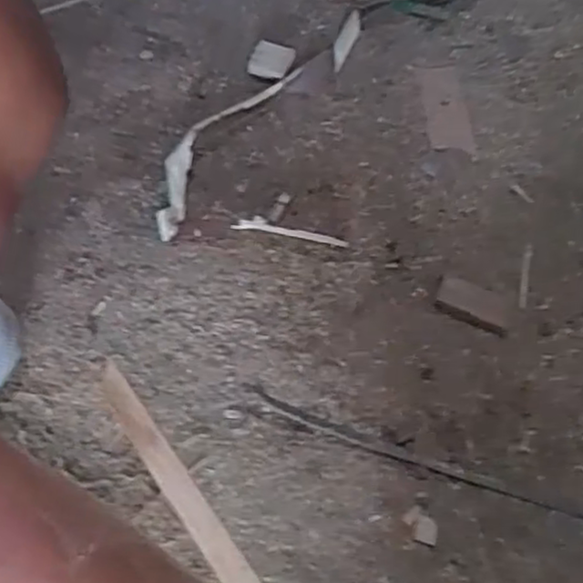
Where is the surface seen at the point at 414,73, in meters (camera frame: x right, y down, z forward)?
(0.134, -0.240, 0.781)

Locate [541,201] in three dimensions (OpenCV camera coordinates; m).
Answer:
(0.247, -0.089, 0.704)

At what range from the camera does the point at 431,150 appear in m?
0.74

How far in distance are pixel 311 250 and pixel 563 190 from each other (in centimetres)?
25.8

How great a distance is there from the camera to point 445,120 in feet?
2.46

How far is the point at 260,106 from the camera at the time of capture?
75.9 centimetres

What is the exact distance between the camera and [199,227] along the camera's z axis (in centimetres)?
68.9

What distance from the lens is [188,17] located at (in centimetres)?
82.6

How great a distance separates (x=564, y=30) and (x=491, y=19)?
0.265 ft

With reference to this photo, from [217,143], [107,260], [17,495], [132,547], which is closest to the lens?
[17,495]

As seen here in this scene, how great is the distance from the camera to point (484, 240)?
694mm

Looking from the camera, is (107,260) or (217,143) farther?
(217,143)

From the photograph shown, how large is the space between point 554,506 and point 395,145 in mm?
377

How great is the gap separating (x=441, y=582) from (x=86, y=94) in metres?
0.58

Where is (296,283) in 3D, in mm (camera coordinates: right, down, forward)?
(5, -7, 676)

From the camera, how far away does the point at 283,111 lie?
0.76 m

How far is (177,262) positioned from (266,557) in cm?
27.2

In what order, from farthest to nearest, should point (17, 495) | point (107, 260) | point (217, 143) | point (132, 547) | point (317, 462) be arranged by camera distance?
point (217, 143) → point (107, 260) → point (317, 462) → point (132, 547) → point (17, 495)

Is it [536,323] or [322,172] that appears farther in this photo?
[322,172]

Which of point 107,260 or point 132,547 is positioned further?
point 107,260

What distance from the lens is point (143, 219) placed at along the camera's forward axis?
27.21 inches

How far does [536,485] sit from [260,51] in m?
0.52

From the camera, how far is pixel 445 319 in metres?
0.66
